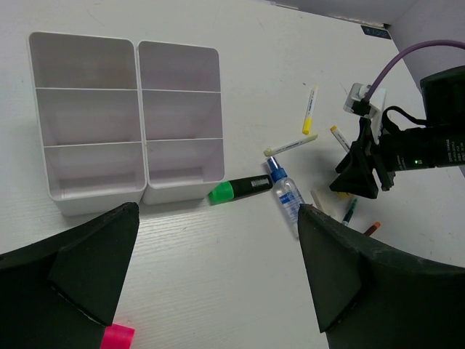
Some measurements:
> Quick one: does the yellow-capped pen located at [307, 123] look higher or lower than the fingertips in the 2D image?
higher
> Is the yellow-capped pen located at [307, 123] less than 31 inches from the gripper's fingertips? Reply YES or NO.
YES
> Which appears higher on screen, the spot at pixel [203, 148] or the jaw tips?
the spot at pixel [203, 148]
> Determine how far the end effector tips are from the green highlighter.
about 10.2 inches
